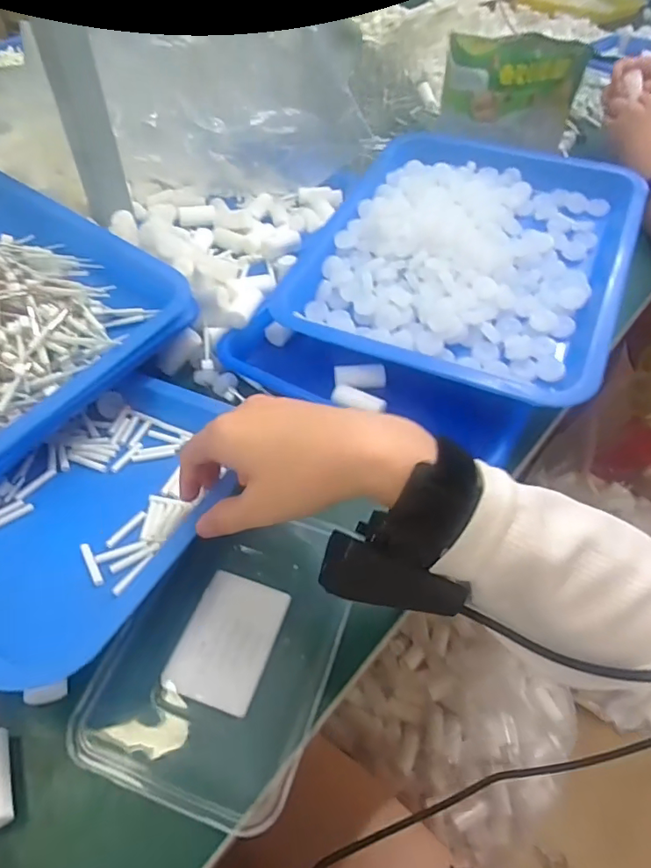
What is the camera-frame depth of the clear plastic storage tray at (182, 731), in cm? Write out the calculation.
Edge pixels: (321, 519), (167, 808)
True span across the view ≈ 19.0 cm
Span in the image = √((321 − 167)² + (808 − 519)²) = 327 px
Focal length ≈ 520 px
Distance from the camera = focal length × true span ÷ span in the image = 520 × 19.0 ÷ 327 = 30.2 cm
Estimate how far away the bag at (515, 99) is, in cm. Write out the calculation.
Edge pixels: (444, 73), (574, 98)
True span across the view ≈ 14.6 cm
Span in the image = √((574 − 444)² + (98 − 73)²) = 132 px
Distance from the camera = focal length × true span ÷ span in the image = 520 × 14.6 ÷ 132 = 57.5 cm
